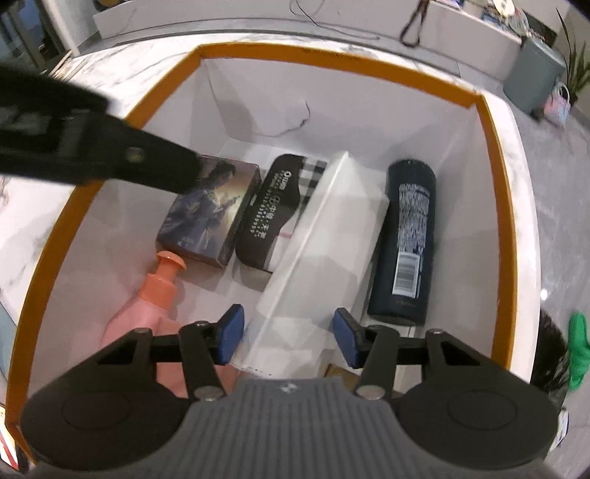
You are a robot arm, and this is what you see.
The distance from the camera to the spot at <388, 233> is 7.7 in.
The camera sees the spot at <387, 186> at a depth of 8.5 in.
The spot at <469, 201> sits 5.7 in from the camera.
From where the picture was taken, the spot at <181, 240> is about 7.9 in away.
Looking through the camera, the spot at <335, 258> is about 6.6 in away.
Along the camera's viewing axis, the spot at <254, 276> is 8.4 in out.
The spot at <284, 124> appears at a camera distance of 8.9 in.
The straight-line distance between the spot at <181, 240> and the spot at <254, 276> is 2.5 in.
